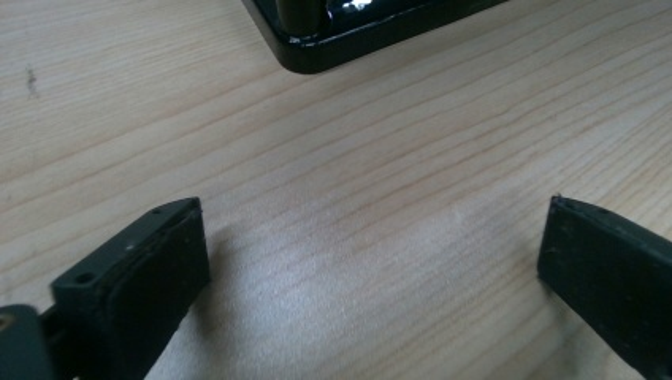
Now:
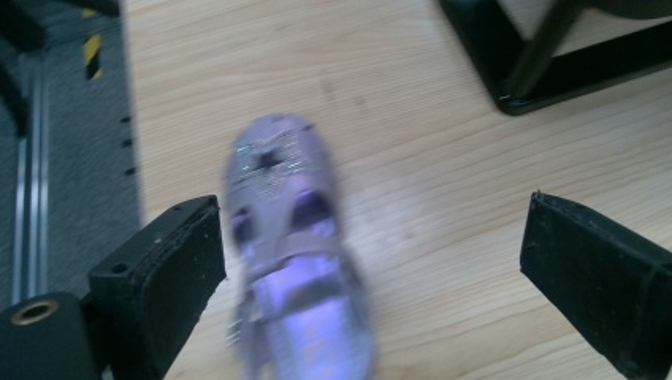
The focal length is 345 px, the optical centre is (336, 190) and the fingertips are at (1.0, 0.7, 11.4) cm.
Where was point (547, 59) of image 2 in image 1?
out of view
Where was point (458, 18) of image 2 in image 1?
out of view
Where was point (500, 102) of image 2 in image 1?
[292, 46]
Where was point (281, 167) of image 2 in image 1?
out of view
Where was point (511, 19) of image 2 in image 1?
out of view
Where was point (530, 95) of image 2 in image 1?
[323, 27]
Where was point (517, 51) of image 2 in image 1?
out of view
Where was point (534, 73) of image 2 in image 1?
out of view
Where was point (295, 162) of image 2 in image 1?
out of view
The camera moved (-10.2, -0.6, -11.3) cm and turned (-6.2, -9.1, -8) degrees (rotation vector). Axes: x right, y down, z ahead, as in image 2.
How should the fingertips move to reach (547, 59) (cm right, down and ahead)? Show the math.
Same point in image 1: out of view, so can't triangulate
Depth by eye ≈ 19.4 cm
Right of the camera ≈ 12.0 cm
Down from the camera ≈ -7.5 cm
From the fingertips = (right, down, depth) − fingertips = (12.0, -7.5, 19.4) − (1.0, 0.7, 11.4) = (11.0, -8.2, 8.0) cm
Between the fingers? no
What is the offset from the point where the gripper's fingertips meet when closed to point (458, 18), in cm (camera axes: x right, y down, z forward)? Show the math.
Same point in image 1: out of view, so can't triangulate
Depth by eye ≈ 25.3 cm
Right of the camera ≈ 9.1 cm
Down from the camera ≈ -12.8 cm
From the fingertips = (right, down, depth) − fingertips = (9.1, -12.8, 25.3) − (1.0, 0.7, 11.4) = (8.1, -13.5, 13.9) cm
Between the fingers? no
